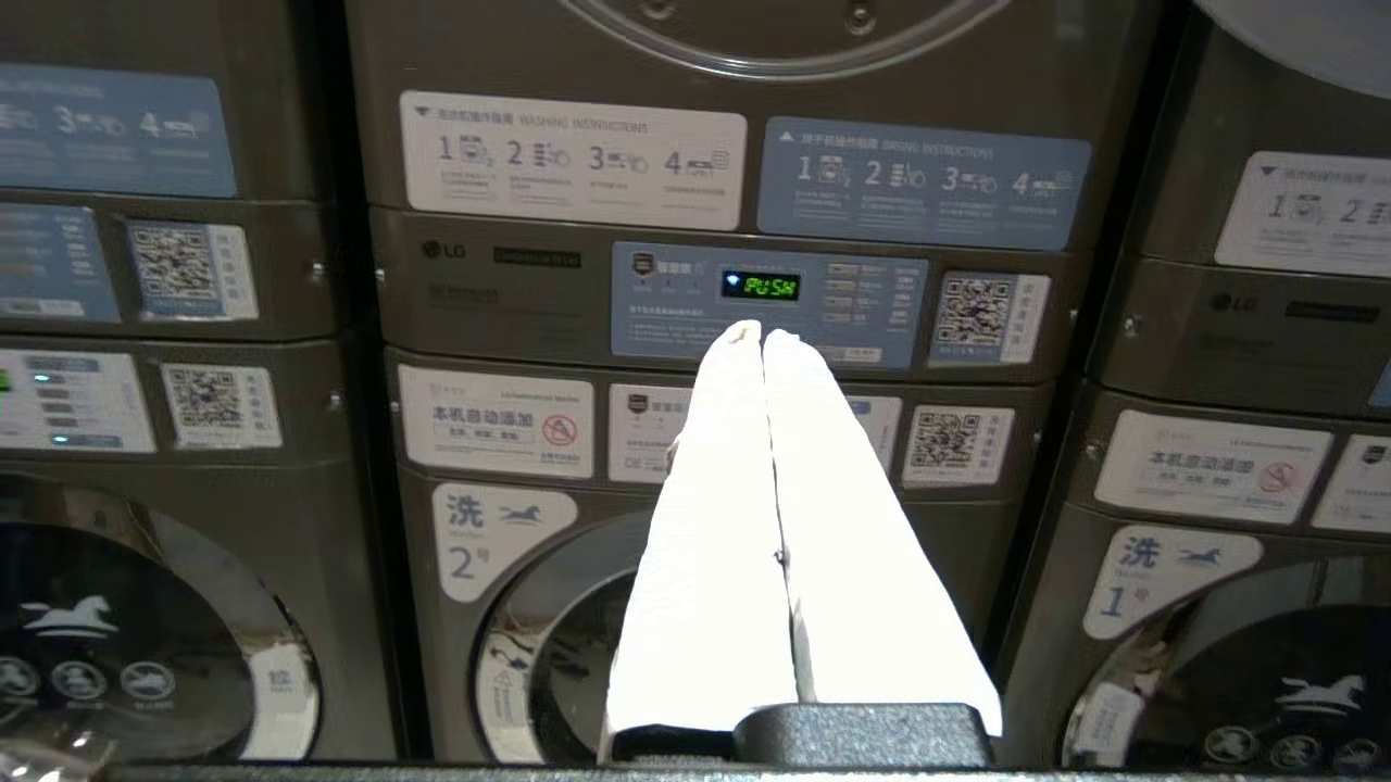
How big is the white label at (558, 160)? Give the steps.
Actual size ≈ 28.2 cm
Endpoints: (403, 149), (741, 173)
Size in the image = sqrt((741 - 403)^2 + (173 - 149)^2) = 339 px
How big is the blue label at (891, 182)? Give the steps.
Actual size ≈ 28.2 cm
Endpoints: (761, 173), (1078, 196)
Size in the image = sqrt((1078 - 761)^2 + (196 - 173)^2) = 318 px
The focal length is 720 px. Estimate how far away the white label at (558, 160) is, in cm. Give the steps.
Depth = focal length * actual size / size in the image = 720 * 28.2 / 339 = 59.9 cm
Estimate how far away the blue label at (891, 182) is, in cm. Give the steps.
Depth = focal length * actual size / size in the image = 720 * 28.2 / 318 = 63.8 cm
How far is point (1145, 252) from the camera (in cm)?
65.5
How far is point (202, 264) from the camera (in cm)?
64.0
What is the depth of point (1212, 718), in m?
0.839
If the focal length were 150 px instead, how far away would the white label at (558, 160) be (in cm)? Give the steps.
Depth = focal length * actual size / size in the image = 150 * 28.2 / 339 = 12.5 cm
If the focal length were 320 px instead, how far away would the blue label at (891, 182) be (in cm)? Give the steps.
Depth = focal length * actual size / size in the image = 320 * 28.2 / 318 = 28.4 cm
